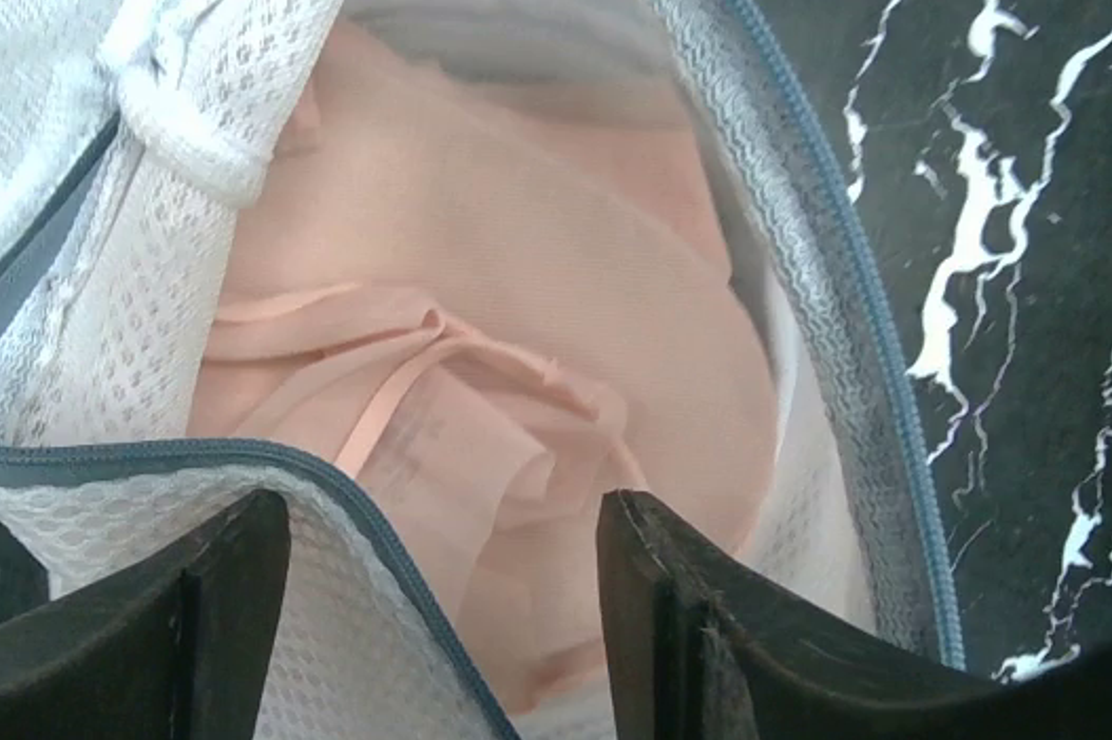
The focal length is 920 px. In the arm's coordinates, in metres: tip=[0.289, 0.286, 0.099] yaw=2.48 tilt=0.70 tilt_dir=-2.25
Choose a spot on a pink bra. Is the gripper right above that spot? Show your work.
Pink bra: pixel (486, 336)
Spot straight below the gripper: (446, 422)
Error right in the picture ≈ 0.010 m
Error up in the picture ≈ 0.022 m
Picture right, in the arm's axes = (cos(yaw), sin(yaw)) = (cos(2.48), sin(2.48)) = (-0.789, 0.614)
Picture up, in the arm's axes = (-sin(yaw), cos(yaw)) = (-0.614, -0.789)
Move = error right * picture right + error up * picture up = 0.010 * (-0.789, 0.614) + 0.022 * (-0.614, -0.789) = (-0.021, -0.011) m
New position = tip + move = (0.289, 0.286) + (-0.021, -0.011) = (0.268, 0.275) m
Distance to move = sqrt((-0.021)^2 + (-0.011)^2) = 0.024 m
Lined up (within 0.02 m)? 0.024 >= 0.02, so no
